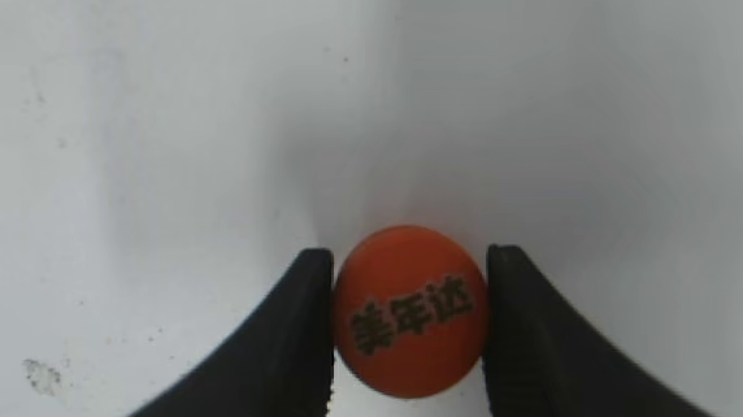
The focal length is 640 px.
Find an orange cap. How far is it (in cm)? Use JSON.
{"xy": [411, 292], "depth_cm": 11.2}
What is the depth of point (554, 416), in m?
0.073
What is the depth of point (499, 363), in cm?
10.5
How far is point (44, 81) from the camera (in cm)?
12.1
